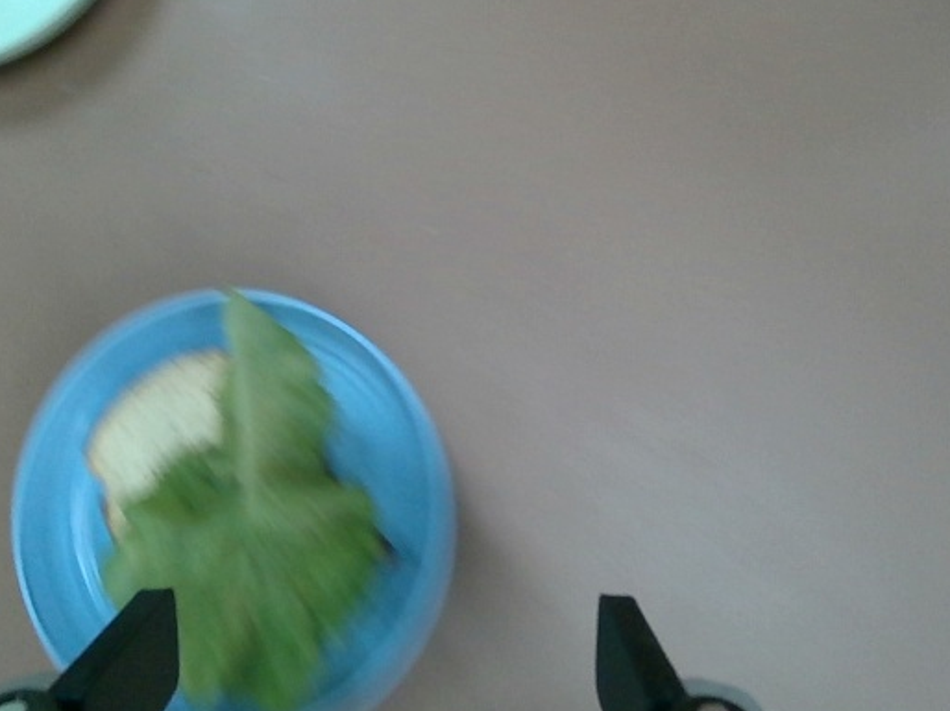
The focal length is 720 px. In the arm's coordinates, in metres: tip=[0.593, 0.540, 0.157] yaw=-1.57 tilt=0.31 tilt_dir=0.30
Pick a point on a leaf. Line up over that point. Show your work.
Leaf: at (248, 532)
Spot straight below the gripper: (448, 546)
Offset right in the image ≈ -0.081 m
Offset up in the image ≈ 0.009 m
Image right, in the arm's axes = (cos(yaw), sin(yaw)) = (cos(-1.57), sin(-1.57)) = (0.001, -1.000)
Image up, in the arm's axes = (-sin(yaw), cos(yaw)) = (1.000, 0.001)
Move = offset right · image right + offset up · image up = -0.081 · (0.001, -1.000) + 0.009 · (1.000, 0.001) = (0.009, 0.081) m
Target = tip + move = (0.593, 0.540) + (0.009, 0.081) = (0.602, 0.621) m
Length of the move = √(0.009² + 0.081²) = 0.081 m
Already lined up (within 0.02 m)? 0.081 ≥ 0.02, so no
